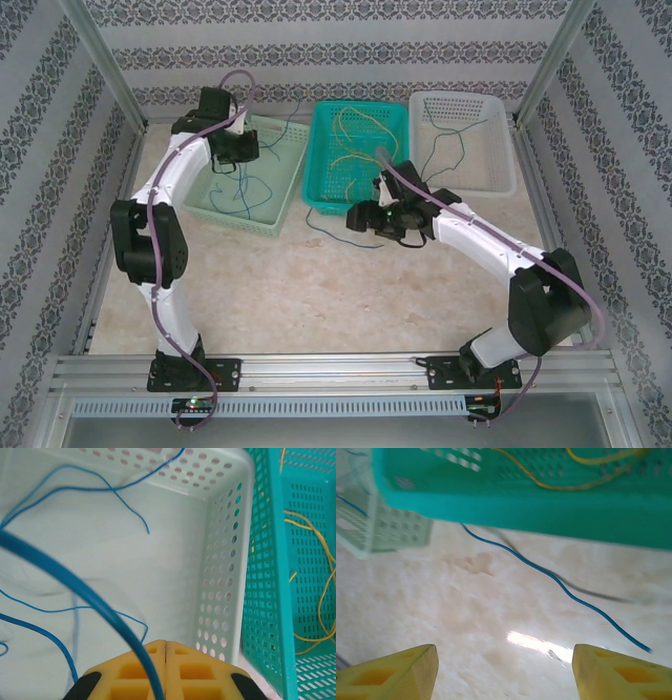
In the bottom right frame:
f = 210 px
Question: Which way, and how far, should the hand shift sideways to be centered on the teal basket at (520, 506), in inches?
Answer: 0.3 inches right.

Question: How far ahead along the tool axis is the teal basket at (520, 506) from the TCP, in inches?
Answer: About 1.2 inches.

